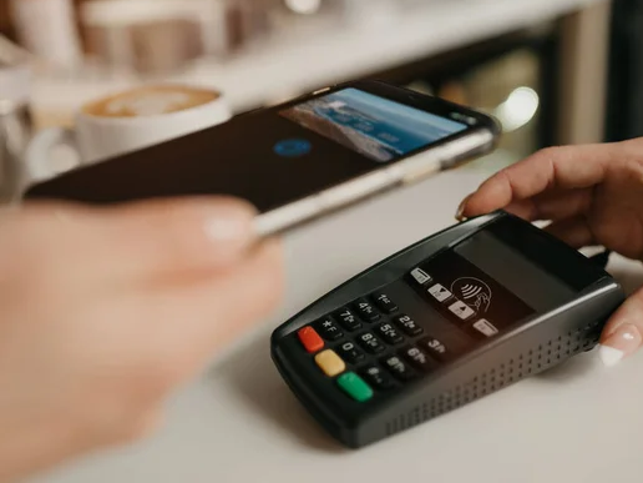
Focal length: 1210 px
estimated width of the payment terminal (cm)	7.7
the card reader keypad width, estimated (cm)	6.8
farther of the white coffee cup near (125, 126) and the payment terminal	white coffee cup
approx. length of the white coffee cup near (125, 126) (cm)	11.8
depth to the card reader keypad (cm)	55.5
